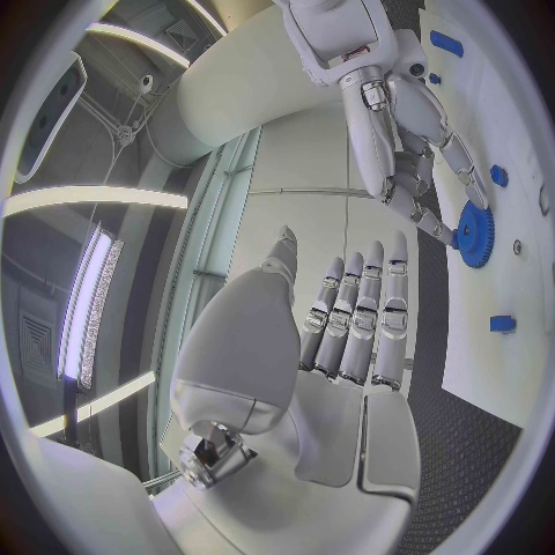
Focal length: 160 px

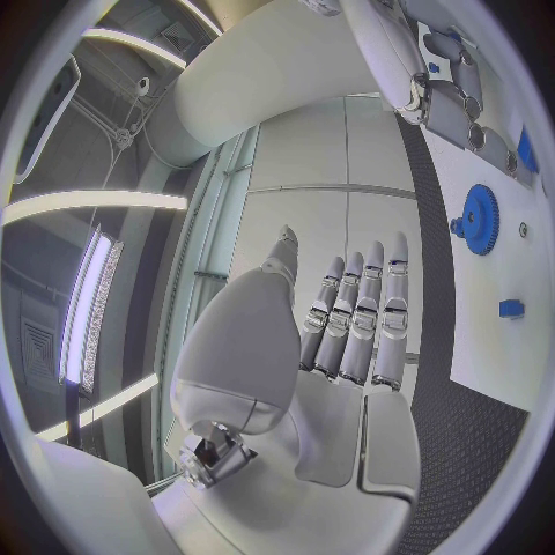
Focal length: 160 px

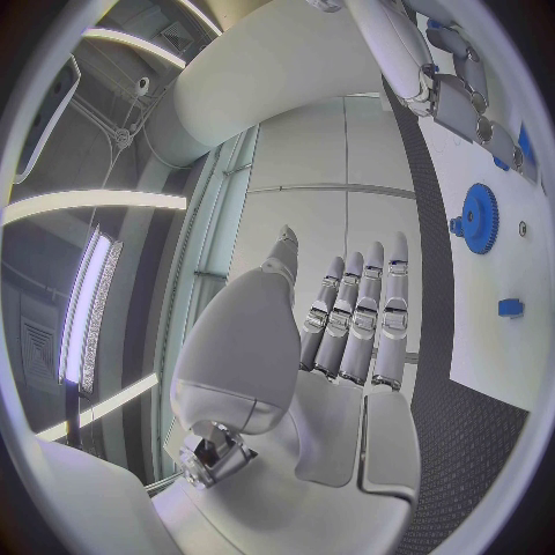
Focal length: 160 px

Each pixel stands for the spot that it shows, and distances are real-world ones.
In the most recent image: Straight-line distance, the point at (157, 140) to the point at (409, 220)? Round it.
roughly 223 centimeters
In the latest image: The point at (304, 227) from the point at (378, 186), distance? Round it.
roughly 57 centimeters
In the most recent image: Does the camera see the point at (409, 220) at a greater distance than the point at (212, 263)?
no
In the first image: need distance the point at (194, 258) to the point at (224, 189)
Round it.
roughly 89 centimeters
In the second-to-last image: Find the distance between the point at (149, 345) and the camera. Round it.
roughly 139 centimeters
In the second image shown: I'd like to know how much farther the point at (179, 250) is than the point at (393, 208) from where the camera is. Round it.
roughly 74 centimeters
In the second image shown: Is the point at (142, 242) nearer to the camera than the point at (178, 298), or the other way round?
the point at (142, 242)
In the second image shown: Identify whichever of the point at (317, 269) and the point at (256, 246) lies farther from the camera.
the point at (256, 246)
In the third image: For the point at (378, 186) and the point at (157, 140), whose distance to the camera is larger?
the point at (157, 140)
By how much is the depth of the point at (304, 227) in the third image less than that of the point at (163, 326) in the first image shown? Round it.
44 centimeters
